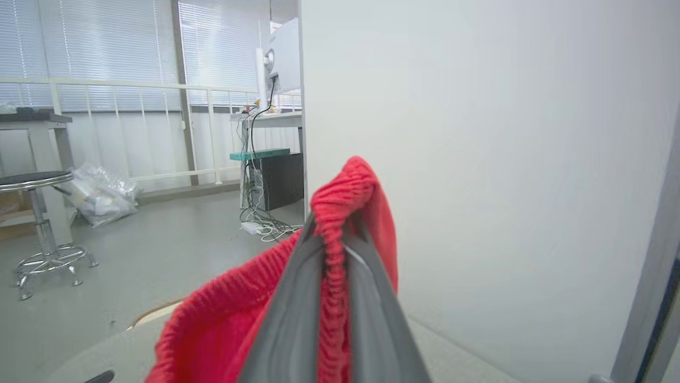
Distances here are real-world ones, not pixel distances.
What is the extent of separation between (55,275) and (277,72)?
5.035 ft

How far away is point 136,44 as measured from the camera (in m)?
2.07

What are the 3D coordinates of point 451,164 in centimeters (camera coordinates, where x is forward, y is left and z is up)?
(62.7, -27.6, 5.9)

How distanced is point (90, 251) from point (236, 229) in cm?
82.3

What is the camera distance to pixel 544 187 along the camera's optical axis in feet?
1.63

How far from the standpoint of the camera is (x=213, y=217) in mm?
1996

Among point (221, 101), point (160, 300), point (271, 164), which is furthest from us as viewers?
point (221, 101)

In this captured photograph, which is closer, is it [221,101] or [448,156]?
[448,156]

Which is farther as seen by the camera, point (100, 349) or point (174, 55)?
point (174, 55)

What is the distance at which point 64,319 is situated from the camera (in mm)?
942

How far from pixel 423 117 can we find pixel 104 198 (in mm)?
2146

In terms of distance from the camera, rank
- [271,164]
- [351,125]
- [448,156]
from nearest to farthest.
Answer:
[448,156] → [351,125] → [271,164]

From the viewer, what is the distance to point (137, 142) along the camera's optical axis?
2.17 meters

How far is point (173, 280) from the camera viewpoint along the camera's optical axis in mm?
1233

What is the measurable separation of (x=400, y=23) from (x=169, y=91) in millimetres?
2316

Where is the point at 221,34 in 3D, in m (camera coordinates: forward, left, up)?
(2.434, 1.094, 1.456)

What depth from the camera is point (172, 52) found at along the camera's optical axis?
2235 mm

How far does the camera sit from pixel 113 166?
2079 millimetres

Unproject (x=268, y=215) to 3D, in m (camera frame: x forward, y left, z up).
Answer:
(2.008, 0.533, -0.210)

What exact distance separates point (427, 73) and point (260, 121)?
3.532 ft

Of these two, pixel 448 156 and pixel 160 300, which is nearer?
pixel 448 156

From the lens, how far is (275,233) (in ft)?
5.64

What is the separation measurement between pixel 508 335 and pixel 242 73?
284.5cm
